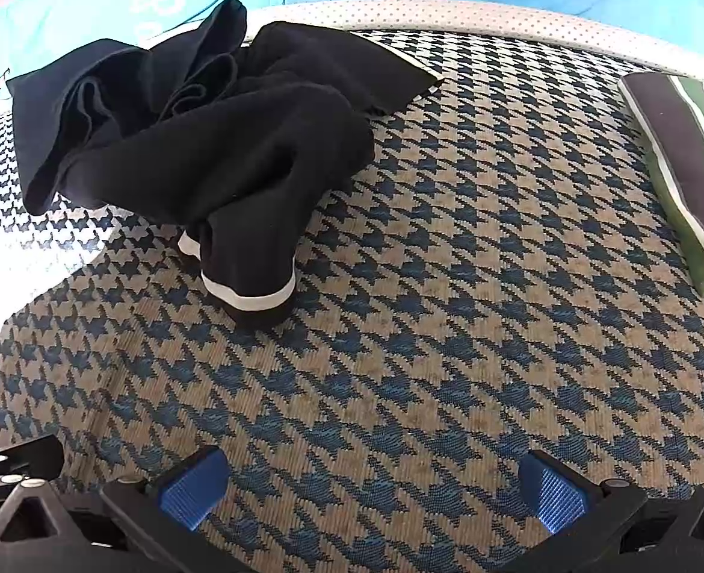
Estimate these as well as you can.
Is the distance from the camera to point column 450, row 146 smaller than the distance from the camera to point column 528, row 90? Write 1 for yes and 0 for no.
1
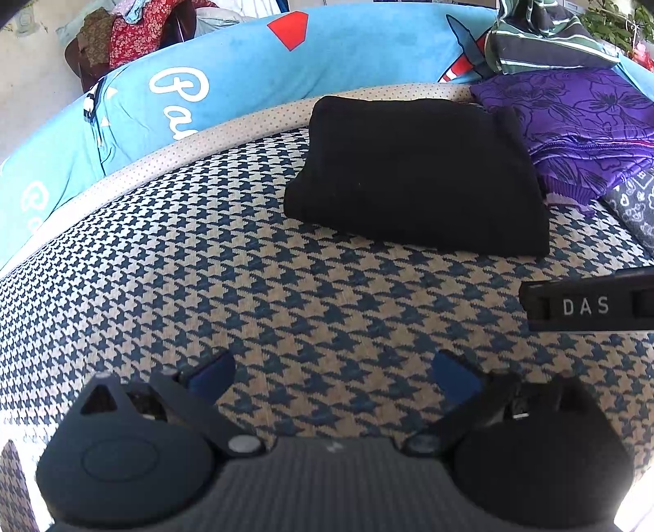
Is the distance from the camera to point column 107, row 396 smaller than the distance from the camera to point column 594, row 248? Write 1 for yes and 0 for no.
1
